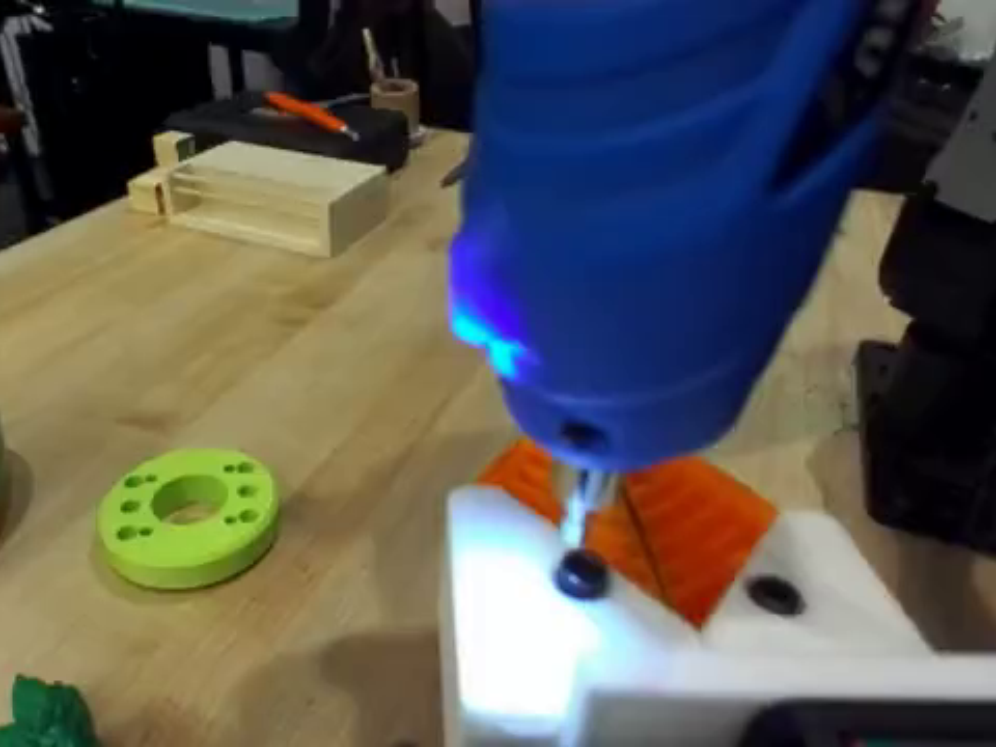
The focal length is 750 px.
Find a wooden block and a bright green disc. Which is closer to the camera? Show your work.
Wooden block: at (291, 200), depth ≈ 68.5 cm
Bright green disc: at (185, 515), depth ≈ 39.6 cm
Comparison: 39.6 < 68.5
Closer: bright green disc
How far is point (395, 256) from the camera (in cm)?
68.4
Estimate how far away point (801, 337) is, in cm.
57.7
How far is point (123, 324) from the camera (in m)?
0.57
